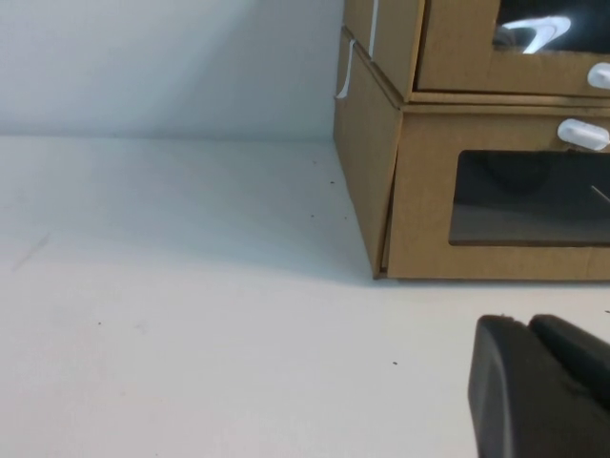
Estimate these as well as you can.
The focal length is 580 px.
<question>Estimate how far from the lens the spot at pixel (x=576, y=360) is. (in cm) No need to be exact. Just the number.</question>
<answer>10</answer>
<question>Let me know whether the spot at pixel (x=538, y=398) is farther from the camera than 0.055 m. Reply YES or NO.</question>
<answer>YES.</answer>
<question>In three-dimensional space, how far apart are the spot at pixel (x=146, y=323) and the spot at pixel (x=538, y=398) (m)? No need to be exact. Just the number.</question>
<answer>0.34</answer>
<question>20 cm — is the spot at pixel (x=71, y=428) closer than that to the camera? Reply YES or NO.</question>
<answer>NO.</answer>
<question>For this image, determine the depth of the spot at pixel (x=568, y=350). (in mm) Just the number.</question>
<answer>99</answer>
